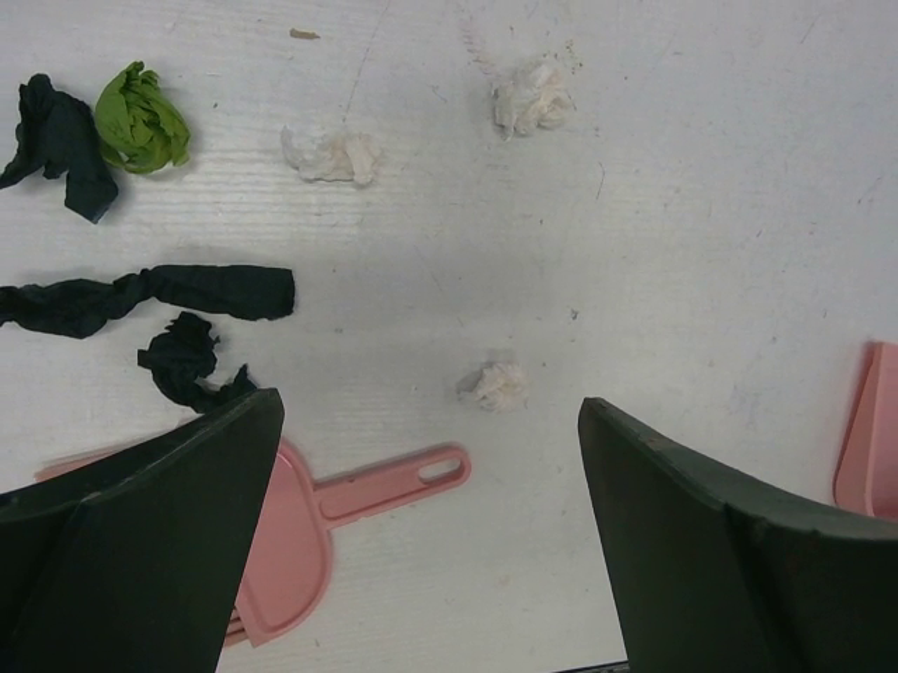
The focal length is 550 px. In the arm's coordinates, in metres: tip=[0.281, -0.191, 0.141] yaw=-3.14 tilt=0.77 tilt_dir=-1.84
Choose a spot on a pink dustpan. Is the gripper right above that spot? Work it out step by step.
Pink dustpan: at (865, 490)
Spot straight below the gripper: (373, 340)
Offset right in the picture ≈ 0.295 m
Offset up in the picture ≈ -0.097 m
Picture right, in the arm's axes = (cos(yaw), sin(yaw)) = (cos(-3.14), sin(-3.14)) = (-1.000, -0.002)
Picture up, in the arm's axes = (-sin(yaw), cos(yaw)) = (0.002, -1.000)
Move = offset right × picture right + offset up × picture up = 0.295 × (-1.000, -0.002) + (-0.097) × (0.002, -1.000) = (-0.295, 0.096) m
Target = tip + move = (0.281, -0.191) + (-0.295, 0.096) = (-0.014, -0.095) m
Distance to move = √((-0.295)² + 0.096²) = 0.310 m
Lined up (within 0.02 m)? 0.310 ≥ 0.02, so no
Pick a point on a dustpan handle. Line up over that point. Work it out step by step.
Dustpan handle: at (379, 490)
Spot straight below the gripper: (373, 340)
Offset right in the picture ≈ 0.002 m
Offset up in the picture ≈ -0.078 m
Picture right, in the arm's axes = (cos(yaw), sin(yaw)) = (cos(-3.14), sin(-3.14)) = (-1.000, -0.002)
Picture up, in the arm's axes = (-sin(yaw), cos(yaw)) = (0.002, -1.000)
Move = offset right × picture right + offset up × picture up = 0.002 × (-1.000, -0.002) + (-0.078) × (0.002, -1.000) = (-0.002, 0.078) m
Target = tip + move = (0.281, -0.191) + (-0.002, 0.078) = (0.279, -0.113) m
Distance to move = √((-0.002)² + 0.078²) = 0.078 m
Lined up to begin with (within 0.02 m)? 0.078 ≥ 0.02, so no
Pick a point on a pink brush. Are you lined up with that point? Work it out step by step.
Pink brush: at (288, 568)
Spot straight below the gripper: (373, 340)
Offset right in the picture ≈ -0.045 m
Offset up in the picture ≈ -0.117 m
Picture right, in the arm's axes = (cos(yaw), sin(yaw)) = (cos(-3.14), sin(-3.14)) = (-1.000, -0.002)
Picture up, in the arm's axes = (-sin(yaw), cos(yaw)) = (0.002, -1.000)
Move = offset right × picture right + offset up × picture up = -0.045 × (-1.000, -0.002) + (-0.117) × (0.002, -1.000) = (0.045, 0.117) m
Target = tip + move = (0.281, -0.191) + (0.045, 0.117) = (0.326, -0.074) m
Distance to move = √(0.045² + 0.117²) = 0.125 m
Lined up (within 0.02 m)? 0.125 ≥ 0.02, so no
